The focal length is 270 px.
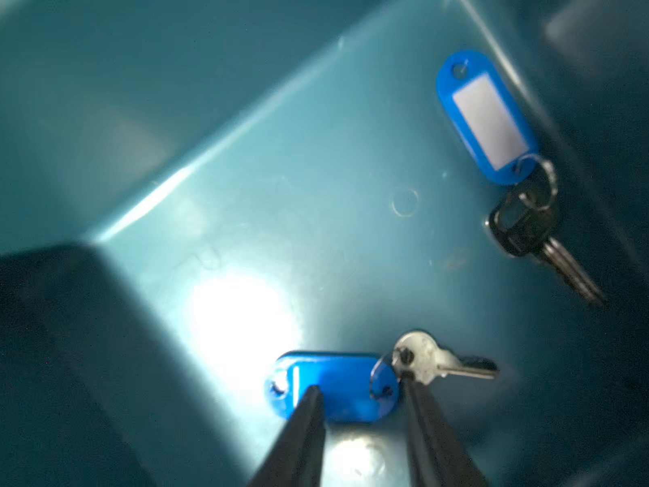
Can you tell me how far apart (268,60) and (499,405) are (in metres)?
0.138

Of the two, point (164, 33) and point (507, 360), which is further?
point (507, 360)

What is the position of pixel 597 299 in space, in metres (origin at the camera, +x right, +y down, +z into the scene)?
(0.103, 0.020, 0.093)

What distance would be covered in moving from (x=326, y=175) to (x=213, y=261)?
0.051 metres

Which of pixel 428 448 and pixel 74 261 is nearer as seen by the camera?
pixel 428 448

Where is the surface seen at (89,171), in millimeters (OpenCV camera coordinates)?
(-68, -20, 86)

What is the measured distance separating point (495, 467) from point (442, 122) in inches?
4.78

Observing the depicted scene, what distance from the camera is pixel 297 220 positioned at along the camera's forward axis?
0.102m

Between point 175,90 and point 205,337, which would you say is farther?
point 205,337

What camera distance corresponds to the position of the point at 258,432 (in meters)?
0.098

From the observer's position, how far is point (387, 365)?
0.095 meters

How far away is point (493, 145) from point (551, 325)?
67 millimetres

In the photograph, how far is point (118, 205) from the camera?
103mm

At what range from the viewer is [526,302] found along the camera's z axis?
96 mm

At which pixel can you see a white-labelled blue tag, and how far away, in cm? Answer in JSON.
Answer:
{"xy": [486, 118], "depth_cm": 9.4}

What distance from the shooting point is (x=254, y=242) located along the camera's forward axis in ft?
0.337

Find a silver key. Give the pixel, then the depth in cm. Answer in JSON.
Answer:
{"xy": [429, 358], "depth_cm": 9.5}

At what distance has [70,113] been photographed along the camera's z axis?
7.1 centimetres

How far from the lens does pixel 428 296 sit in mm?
98
